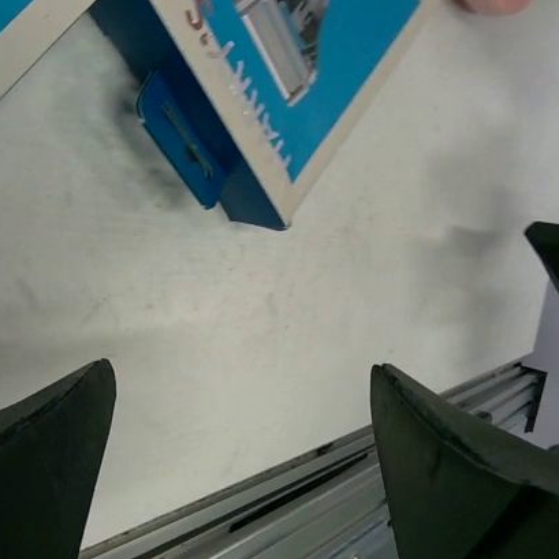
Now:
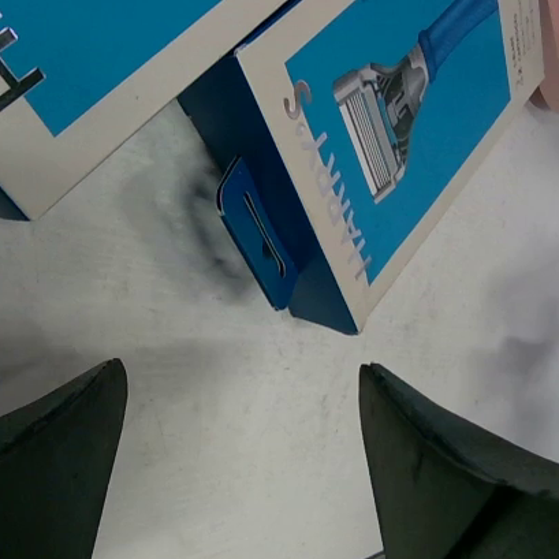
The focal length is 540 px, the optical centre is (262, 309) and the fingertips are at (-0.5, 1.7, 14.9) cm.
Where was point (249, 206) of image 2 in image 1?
[169, 115]
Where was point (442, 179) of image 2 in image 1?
[356, 81]
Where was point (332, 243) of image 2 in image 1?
[250, 145]
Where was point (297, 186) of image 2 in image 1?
[208, 93]
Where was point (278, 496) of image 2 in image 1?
[236, 386]
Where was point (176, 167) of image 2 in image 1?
[102, 85]
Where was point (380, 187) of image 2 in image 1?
[293, 92]
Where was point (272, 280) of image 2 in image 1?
[200, 183]
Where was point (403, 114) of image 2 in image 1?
[309, 20]
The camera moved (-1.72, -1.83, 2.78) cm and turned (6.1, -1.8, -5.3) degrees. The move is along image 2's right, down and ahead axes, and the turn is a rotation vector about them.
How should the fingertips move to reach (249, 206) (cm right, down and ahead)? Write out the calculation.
Same point in image 1: (169, 115)
Lens distortion: small
Corrected for the turn = (169, 115) rotated by (-6.1, 1.8, 5.3) degrees = (204, 172)
Disparity in x = 204 − 249 = -45 px
Pixels from centre = 204 − 262 = -58 px
Depth = (focal length × move right − pixels from centre × move ahead) / disparity = (540 × (-1.72) − (-58) × 2.78) / (-45) = (-928.8 − (-161.24)) / (-45) = -767.56 / (-45) = 17.1 cm
Right of the camera = (x − centre x) × depth / focal length = (249 − 262) × 17.1 / 540 = -0.4 cm
Down from the camera = (y − centre y) × depth / focal length = (206 − 309) × 17.1 / 540 = -3.3 cm
From the fingertips = (right, down, depth) − fingertips = (-0.4, -3.3, 17.1) − (-0.5, 1.7, 14.9) = (0.1, -5.0, 2.2) cm
Between the fingers? no
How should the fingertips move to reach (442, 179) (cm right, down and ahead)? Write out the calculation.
Same point in image 1: (356, 81)
Lens distortion: small
Corrected for the turn = (356, 81) rotated by (-6.1, 1.8, 5.3) degrees = (387, 155)
Disparity in x = 387 − 442 = -55 px
Pixels from centre = 387 − 262 = 125 px
Depth = (focal length × move right − pixels from centre × move ahead) / disparity = (540 × (-1.72) − 125 × 2.78) / (-55) = (-928.8 − 347.5) / (-55) = -1276.3 / (-55) = 23.2 cm
Right of the camera = (x − centre x) × depth / focal length = (442 − 262) × 23.2 / 540 = 7.7 cm
Down from the camera = (y − centre y) × depth / focal length = (179 − 309) × 23.2 / 540 = -5.6 cm
From the fingertips = (right, down, depth) − fingertips = (7.7, -5.6, 23.2) − (-0.5, 1.7, 14.9) = (8.2, -7.3, 8.3) cm
Between the fingers? no
